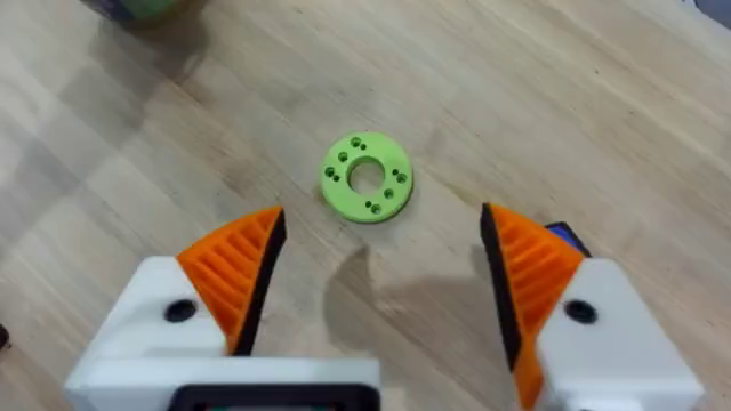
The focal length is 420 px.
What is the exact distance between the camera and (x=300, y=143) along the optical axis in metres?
0.427

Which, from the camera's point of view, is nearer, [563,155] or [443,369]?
[443,369]

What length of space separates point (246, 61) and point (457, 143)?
0.789 feet

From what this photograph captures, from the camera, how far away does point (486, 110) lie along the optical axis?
1.387 ft

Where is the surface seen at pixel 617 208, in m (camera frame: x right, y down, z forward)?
(0.236, 0.008, 0.398)

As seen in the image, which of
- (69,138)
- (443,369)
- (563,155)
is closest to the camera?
(443,369)

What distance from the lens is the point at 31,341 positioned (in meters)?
0.407

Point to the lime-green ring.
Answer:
(366, 177)

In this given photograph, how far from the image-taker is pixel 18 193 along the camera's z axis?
1.428ft

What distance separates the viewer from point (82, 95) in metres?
0.451

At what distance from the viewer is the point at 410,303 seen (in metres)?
0.393

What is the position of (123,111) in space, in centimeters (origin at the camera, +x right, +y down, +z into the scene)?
(-26.3, -9.4, 44.5)

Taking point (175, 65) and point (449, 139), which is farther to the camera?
point (175, 65)

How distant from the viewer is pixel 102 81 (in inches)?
17.83

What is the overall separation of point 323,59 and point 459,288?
10.72 inches

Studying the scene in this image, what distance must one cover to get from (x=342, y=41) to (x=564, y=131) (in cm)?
24.7

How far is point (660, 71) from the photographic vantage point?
419 millimetres

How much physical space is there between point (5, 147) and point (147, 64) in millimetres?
175
